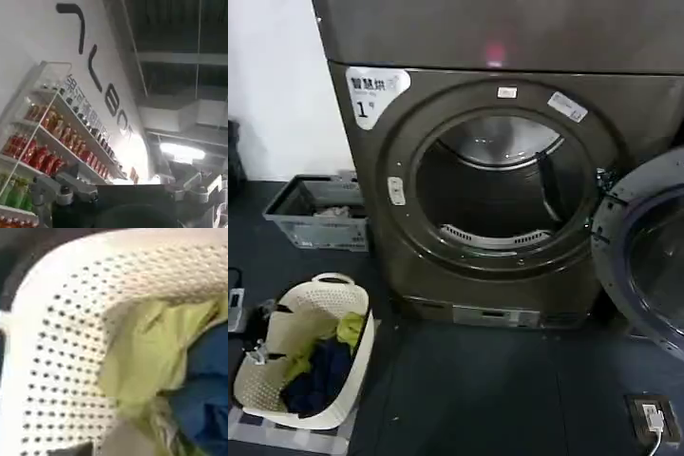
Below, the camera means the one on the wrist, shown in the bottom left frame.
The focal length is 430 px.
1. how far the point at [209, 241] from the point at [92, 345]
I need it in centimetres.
That's roughly 17cm.
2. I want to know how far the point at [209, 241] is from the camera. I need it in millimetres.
I'd estimate 321mm.
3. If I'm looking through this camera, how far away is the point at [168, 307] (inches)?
Around 16in.
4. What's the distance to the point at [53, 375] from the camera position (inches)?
It's 16in away.
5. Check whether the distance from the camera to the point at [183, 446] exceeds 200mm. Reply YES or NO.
YES.
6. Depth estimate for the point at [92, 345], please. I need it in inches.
It's roughly 17in from the lens.
